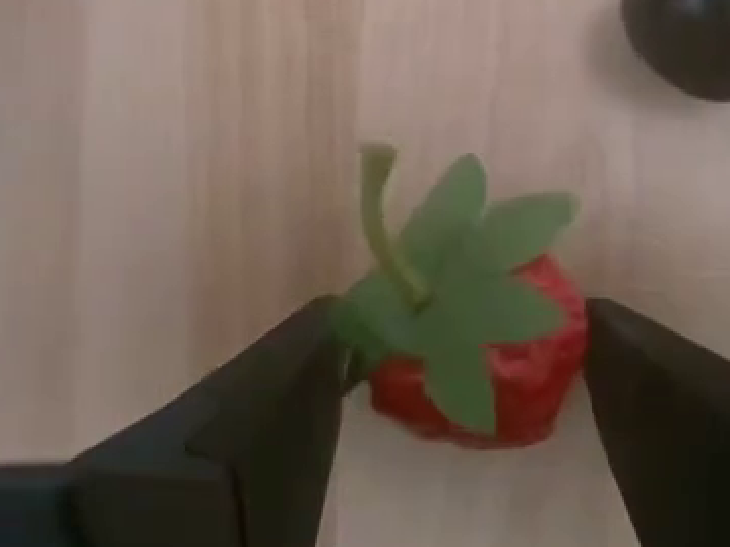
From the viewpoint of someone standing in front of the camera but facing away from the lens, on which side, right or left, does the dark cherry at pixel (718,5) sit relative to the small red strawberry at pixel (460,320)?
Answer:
right
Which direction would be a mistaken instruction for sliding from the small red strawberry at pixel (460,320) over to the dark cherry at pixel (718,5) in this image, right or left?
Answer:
left
